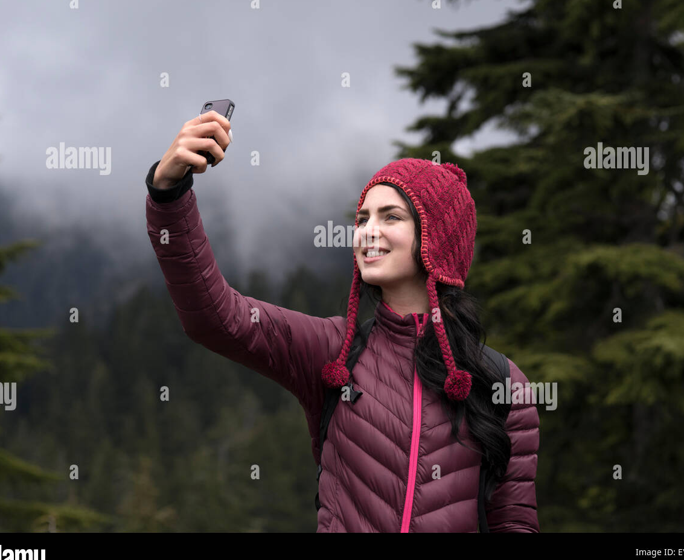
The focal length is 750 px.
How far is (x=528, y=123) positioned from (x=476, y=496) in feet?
22.9

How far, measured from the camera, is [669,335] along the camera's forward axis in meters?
7.20

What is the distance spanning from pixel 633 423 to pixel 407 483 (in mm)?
8036

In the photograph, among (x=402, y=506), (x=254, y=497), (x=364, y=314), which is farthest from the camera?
(x=254, y=497)

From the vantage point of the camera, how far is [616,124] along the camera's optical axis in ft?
27.8

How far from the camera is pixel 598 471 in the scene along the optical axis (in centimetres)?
923

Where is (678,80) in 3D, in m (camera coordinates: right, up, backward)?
(4.57, 2.71, -10.05)

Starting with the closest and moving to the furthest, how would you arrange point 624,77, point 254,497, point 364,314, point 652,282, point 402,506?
point 402,506, point 364,314, point 652,282, point 624,77, point 254,497

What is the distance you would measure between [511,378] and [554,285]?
6.35 meters

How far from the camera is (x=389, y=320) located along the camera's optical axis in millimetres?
2305

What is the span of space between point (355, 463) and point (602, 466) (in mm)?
7986

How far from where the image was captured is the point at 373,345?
2.30 meters

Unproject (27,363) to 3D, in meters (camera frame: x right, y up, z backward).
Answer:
(-5.28, -1.40, -12.59)

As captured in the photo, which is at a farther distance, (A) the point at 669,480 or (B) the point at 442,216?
(A) the point at 669,480

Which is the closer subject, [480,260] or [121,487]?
[480,260]

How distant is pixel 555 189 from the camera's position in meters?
9.15

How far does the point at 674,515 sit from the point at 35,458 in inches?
2477

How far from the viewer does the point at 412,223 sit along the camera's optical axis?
2285 mm

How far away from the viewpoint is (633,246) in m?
8.19

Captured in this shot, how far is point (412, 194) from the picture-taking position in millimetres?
2281

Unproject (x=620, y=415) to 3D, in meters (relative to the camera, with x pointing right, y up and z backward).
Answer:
(3.33, -1.62, -8.91)

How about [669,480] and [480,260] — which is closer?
[669,480]

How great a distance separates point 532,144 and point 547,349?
123 inches
